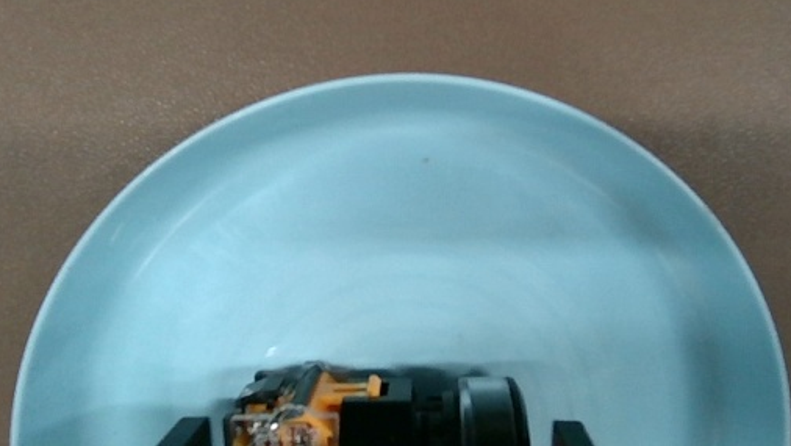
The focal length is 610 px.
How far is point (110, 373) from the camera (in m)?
0.15
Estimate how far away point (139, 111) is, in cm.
15.0
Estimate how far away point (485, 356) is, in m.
0.16
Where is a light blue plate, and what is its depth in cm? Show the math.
Position in the image: (385, 219)
Edges: (32, 335), (776, 335)
Span in pixels = 776 - 32 = 744 px
Real span ≈ 17.1 cm
Depth = focal length · real span / span in pixels = 610 · 17.1 / 744 = 14.0 cm
